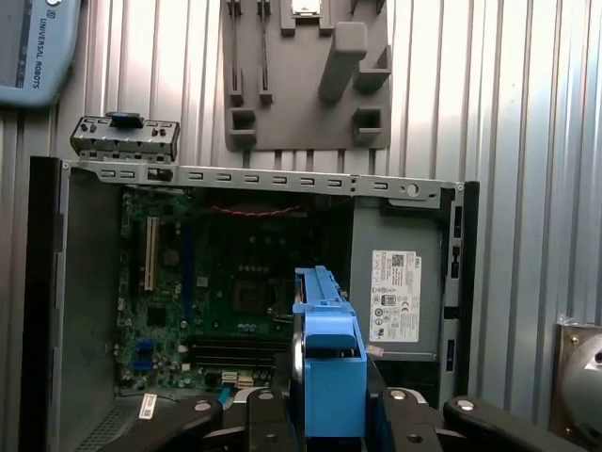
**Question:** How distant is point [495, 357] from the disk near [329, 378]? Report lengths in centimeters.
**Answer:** about 45.4 cm

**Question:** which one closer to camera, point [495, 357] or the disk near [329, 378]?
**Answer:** the disk near [329, 378]

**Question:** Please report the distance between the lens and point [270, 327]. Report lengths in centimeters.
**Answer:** about 45.1 cm

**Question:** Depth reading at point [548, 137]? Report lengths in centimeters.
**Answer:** about 48.7 cm

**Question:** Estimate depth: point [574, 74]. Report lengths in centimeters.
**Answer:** about 48.8 cm

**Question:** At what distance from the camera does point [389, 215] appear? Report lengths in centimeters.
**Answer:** about 31.4 cm

